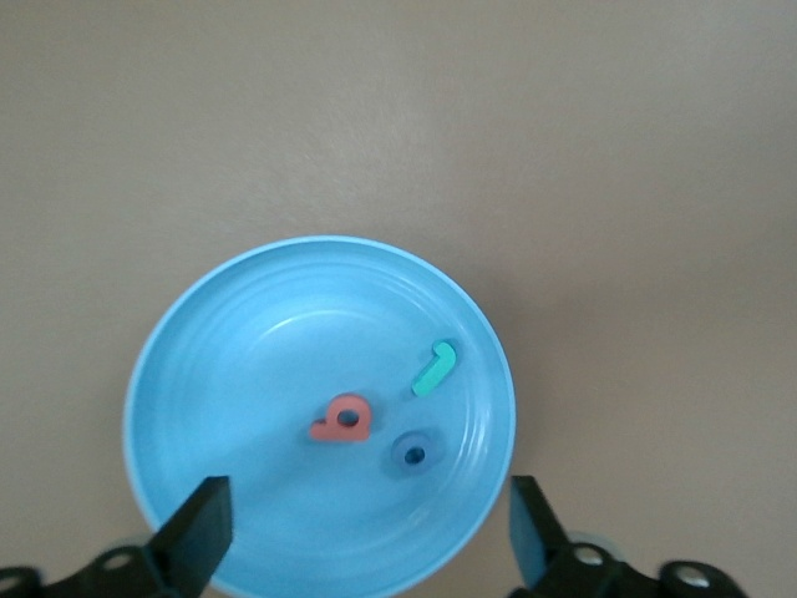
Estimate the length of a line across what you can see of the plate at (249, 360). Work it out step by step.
Actual size ≈ 19.7 cm
Edges: (123, 416), (516, 416)
Apparent size = 516 - 123 = 393 px
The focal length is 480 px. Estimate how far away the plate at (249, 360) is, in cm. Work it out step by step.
Distance = focal length × actual size / apparent size = 480 × 19.7 / 393 = 24.1 cm
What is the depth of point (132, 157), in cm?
24.6
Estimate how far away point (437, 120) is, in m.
0.269
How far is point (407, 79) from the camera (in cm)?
26.5
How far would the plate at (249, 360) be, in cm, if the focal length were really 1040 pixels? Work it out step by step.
Distance = focal length × actual size / apparent size = 1040 × 19.7 / 393 = 52.1 cm
